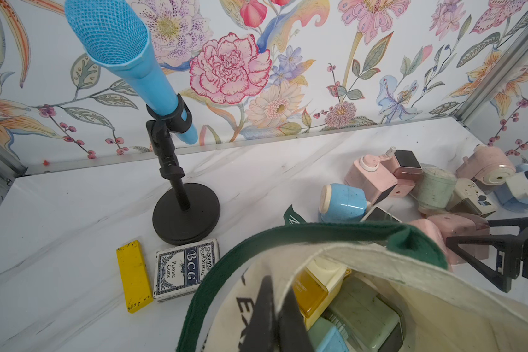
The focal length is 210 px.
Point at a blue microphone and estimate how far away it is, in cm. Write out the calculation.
Position in the image: (108, 28)
Edges: (103, 67), (149, 31)
Size in the image = √((149 - 103)² + (67 - 31)²) = 58 px
Actual size ≈ 4.4 cm
Distance from the camera = focal length · actual size / size in the image = 210 · 4.4 / 58 = 15.9 cm
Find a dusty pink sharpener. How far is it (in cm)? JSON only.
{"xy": [460, 224], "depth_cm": 33.8}
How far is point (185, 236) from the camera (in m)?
0.340
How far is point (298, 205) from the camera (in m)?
0.415
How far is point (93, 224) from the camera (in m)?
0.354
